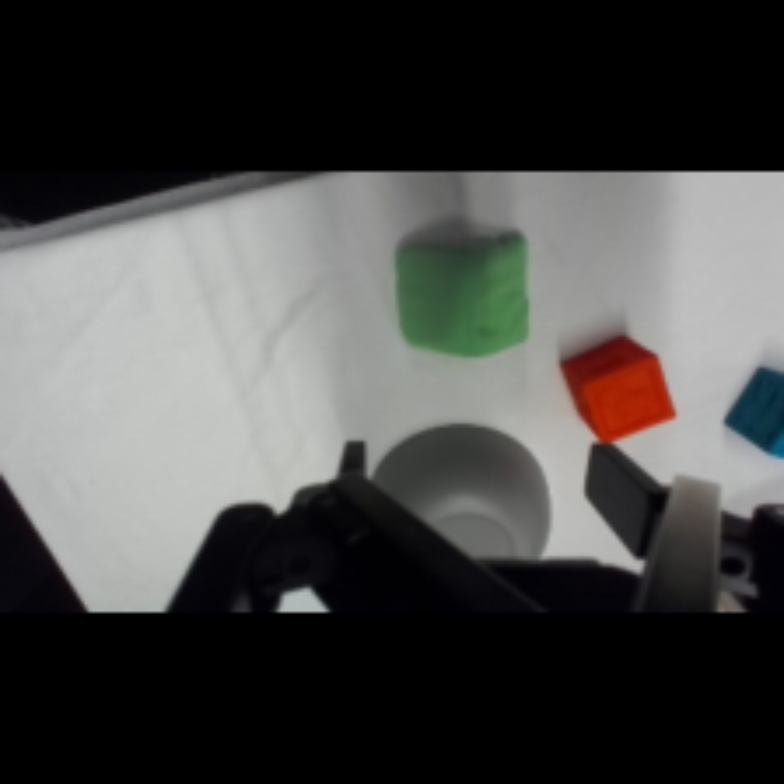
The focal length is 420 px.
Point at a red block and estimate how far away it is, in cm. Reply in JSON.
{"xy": [617, 390], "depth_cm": 31.1}
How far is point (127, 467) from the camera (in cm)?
40.5
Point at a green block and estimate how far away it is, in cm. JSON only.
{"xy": [463, 295], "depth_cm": 30.9}
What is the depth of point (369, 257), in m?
0.33
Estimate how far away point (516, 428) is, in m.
0.38
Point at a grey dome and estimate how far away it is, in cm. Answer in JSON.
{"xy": [460, 495], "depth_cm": 34.0}
